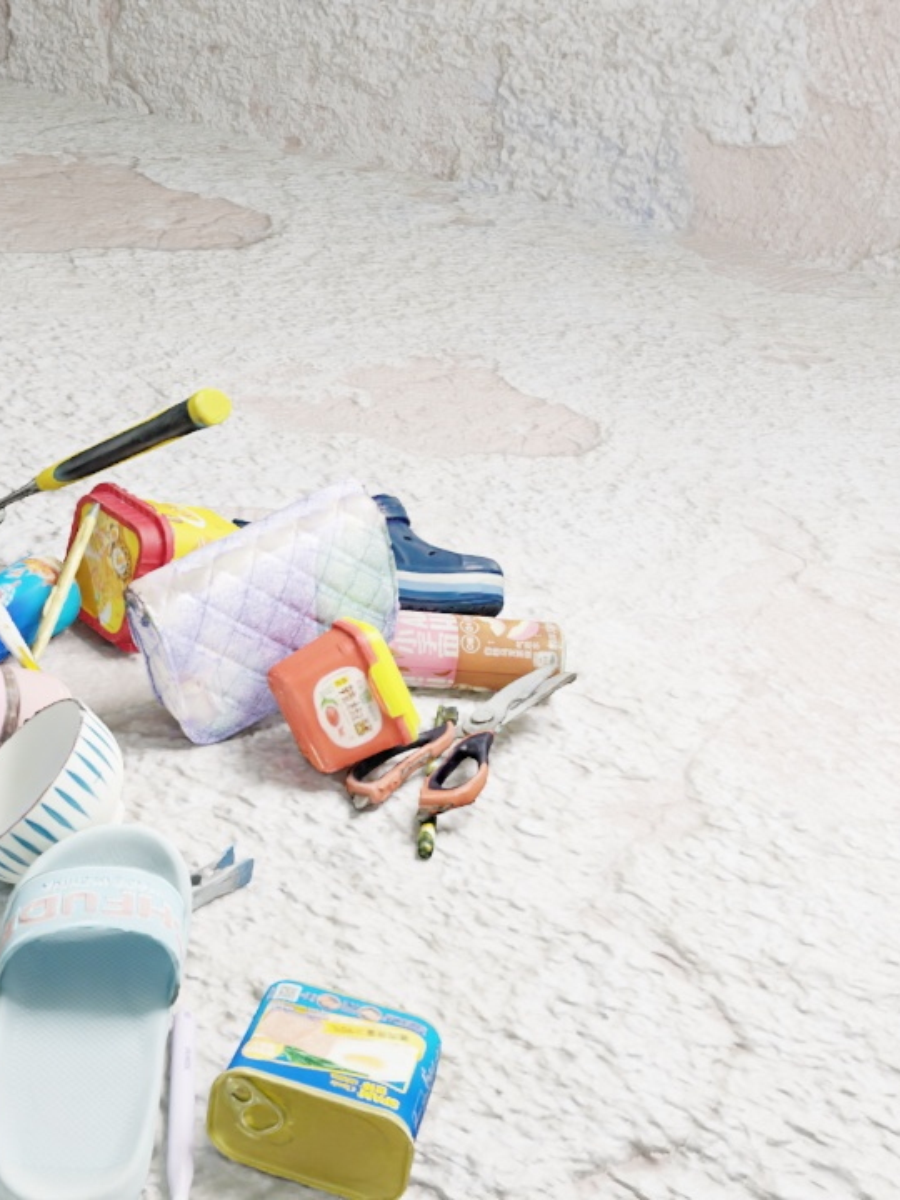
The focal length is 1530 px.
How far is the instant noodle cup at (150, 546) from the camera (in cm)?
121.9
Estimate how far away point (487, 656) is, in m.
1.149
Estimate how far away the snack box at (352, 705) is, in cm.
105.5
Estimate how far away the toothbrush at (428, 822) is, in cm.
106.1
